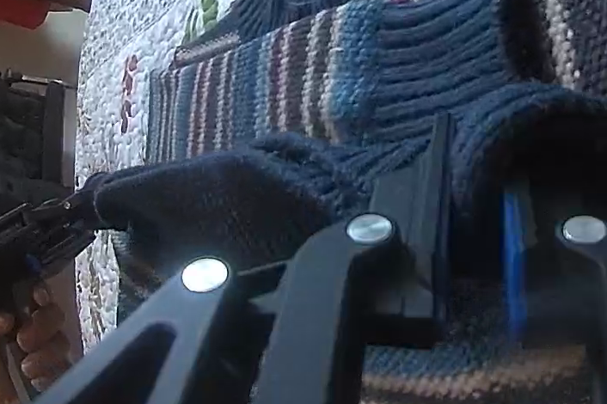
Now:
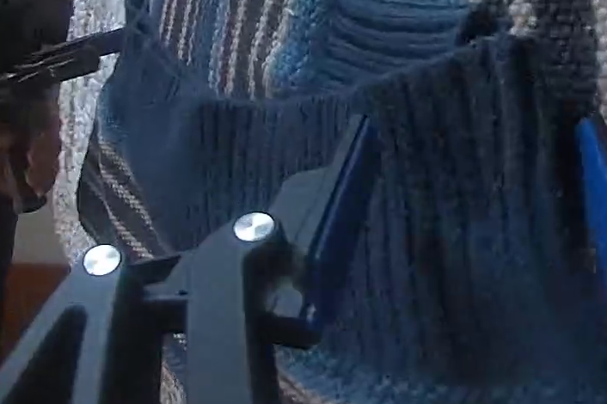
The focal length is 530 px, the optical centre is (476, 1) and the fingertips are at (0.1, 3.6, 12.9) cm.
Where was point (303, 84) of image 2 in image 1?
[364, 100]
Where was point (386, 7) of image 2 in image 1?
[429, 4]
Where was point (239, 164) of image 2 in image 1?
[306, 212]
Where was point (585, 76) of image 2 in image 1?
out of view
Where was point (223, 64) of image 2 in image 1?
[273, 129]
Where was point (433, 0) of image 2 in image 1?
out of view
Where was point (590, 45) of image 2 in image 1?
out of view
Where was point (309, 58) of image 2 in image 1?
[366, 77]
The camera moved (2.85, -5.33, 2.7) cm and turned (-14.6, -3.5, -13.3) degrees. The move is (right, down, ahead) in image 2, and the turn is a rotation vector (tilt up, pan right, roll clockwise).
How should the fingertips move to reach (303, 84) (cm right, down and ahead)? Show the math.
Match in image 1: (364, 100)
Lens distortion: small
Corrected for the turn = (364, 100) rotated by (14.6, 3.5, 13.3) degrees = (394, -60)
Parallax in y = -60 - 84 = -144 px
Pixels from centre = -60 - 1 = -61 px
Depth = (focal length * move down - pixels from centre * move ahead) / parallax = (530 * (-5.33) - (-61) * 2.7) / (-144) = (-2824.9 - (-164.7)) / (-144) = -2660.2 / (-144) = 18.5 cm
Right of the camera ≈ -6.3 cm
Down from the camera ≈ 3.0 cm
Offset = (right, down, depth) - fingertips = (-6.3, 3.0, 18.5) - (0.1, 3.6, 12.9) = (-6.4, -0.6, 5.6) cm
Would the fingertips close on that exact spot? no
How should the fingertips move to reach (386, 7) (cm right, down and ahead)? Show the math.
Match in image 1: (429, 4)
Lens distortion: small
Corrected for the turn = (429, 4) rotated by (14.6, 3.5, 13.3) degrees = (477, -140)
Parallax in y = -140 - 7 = -147 px
Pixels from centre = -140 - 1 = -141 px
Depth = (focal length * move down - pixels from centre * move ahead) / parallax = (530 * (-5.33) - (-141) * 2.7) / (-147) = (-2824.9 - (-380.7)) / (-147) = -2444.2 / (-147) = 16.6 cm
Right of the camera = (x - centre x) * depth / focal length = (386 - 476) * 16.6 / 530 = -2.8 cm
Down from the camera = (y - centre y) * depth / focal length = (7 - 1) * 16.6 / 530 = 0.2 cm
Offset = (right, down, depth) - fingertips = (-2.8, 0.2, 16.6) - (0.1, 3.6, 12.9) = (-2.9, -3.4, 3.7) cm
Would the fingertips close on that exact spot? no
